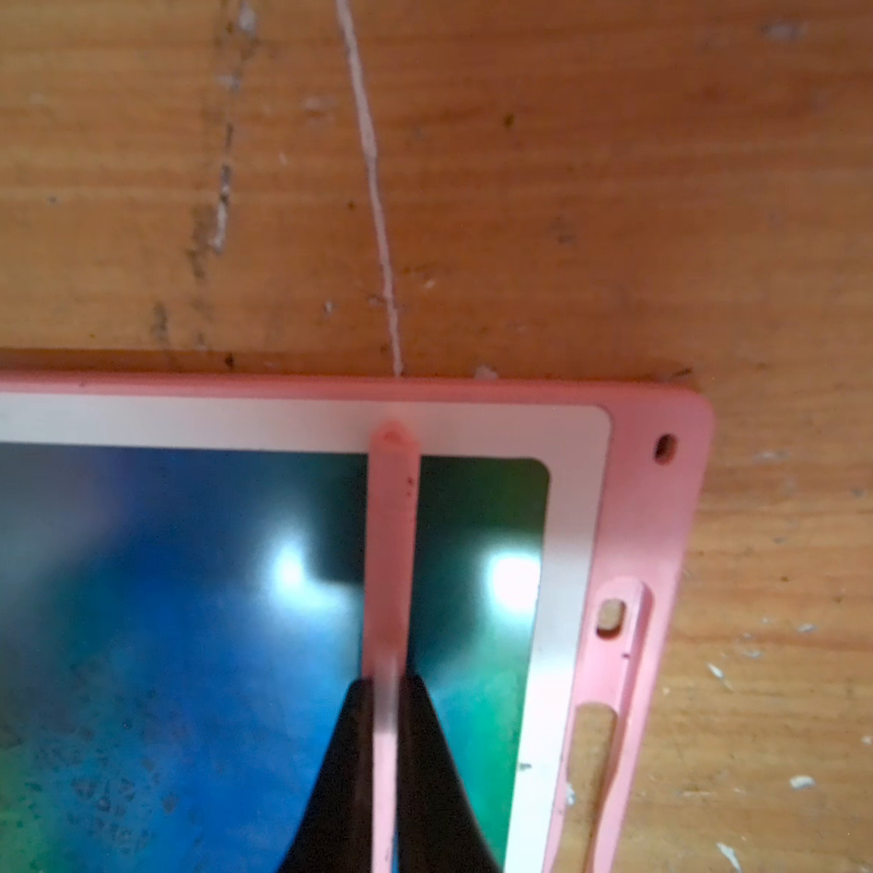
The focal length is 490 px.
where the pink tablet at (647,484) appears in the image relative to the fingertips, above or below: Above.
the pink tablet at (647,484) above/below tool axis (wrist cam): Up: 0.042 meters.
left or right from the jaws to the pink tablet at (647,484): Right.
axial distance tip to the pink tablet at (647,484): 0.009 meters.
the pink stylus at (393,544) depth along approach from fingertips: 0.008 meters.
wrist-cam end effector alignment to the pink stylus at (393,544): Left: 0.000 meters and up: 0.031 meters.
